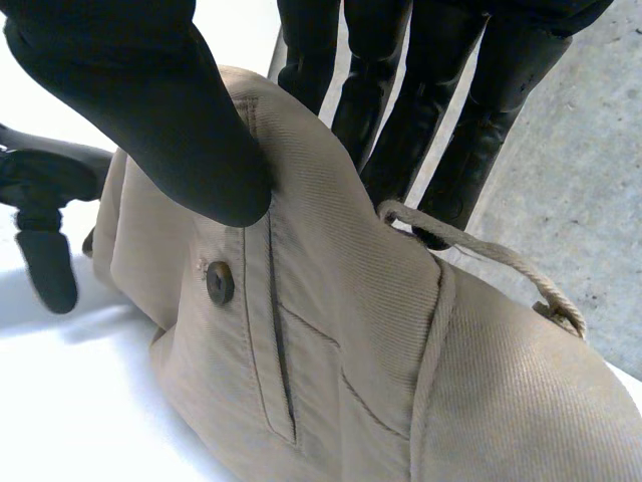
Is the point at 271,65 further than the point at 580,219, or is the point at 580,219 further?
the point at 271,65

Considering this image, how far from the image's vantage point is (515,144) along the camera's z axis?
63.1cm

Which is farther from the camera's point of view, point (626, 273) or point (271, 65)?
point (271, 65)

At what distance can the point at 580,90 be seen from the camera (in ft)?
1.87

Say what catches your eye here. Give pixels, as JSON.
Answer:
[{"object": "shorts", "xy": [331, 341]}, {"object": "pocket button", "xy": [220, 282]}, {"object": "drawstring", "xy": [482, 251]}]

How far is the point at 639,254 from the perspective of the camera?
552 millimetres

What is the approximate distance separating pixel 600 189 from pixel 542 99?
159 mm

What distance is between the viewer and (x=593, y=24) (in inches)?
21.75

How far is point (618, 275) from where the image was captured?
570 millimetres

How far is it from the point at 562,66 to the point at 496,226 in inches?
10.13

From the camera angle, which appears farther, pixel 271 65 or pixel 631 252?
pixel 271 65

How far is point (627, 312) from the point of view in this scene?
1.868 feet

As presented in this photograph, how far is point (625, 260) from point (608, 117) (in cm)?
20.5

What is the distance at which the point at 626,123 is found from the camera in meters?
0.54

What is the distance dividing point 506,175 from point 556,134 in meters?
0.09

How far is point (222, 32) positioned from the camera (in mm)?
796

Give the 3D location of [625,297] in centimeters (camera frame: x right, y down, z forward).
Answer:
(44.7, 8.7, 56.8)

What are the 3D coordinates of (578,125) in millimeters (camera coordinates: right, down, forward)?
(384, -166, 577)
